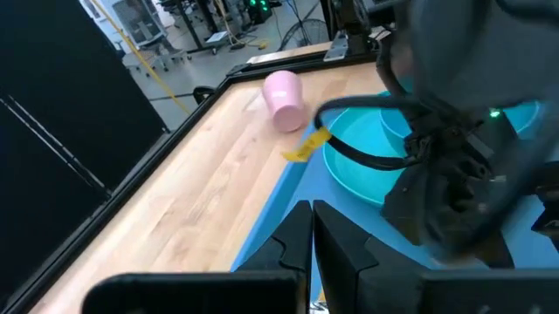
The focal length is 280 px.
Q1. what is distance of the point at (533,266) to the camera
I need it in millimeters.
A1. Along the camera's viewing axis, the point at (533,266) is 246 millimeters out.

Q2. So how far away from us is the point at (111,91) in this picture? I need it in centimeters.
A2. The depth of the point at (111,91) is 228.7 centimeters.

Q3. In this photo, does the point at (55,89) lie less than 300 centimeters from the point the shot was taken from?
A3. Yes

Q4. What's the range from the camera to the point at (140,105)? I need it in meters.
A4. The range from the camera to the point at (140,105) is 2.567 meters.

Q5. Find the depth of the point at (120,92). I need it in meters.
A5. The distance between the lens and the point at (120,92) is 2.379 meters.

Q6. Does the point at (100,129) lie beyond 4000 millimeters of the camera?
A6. No

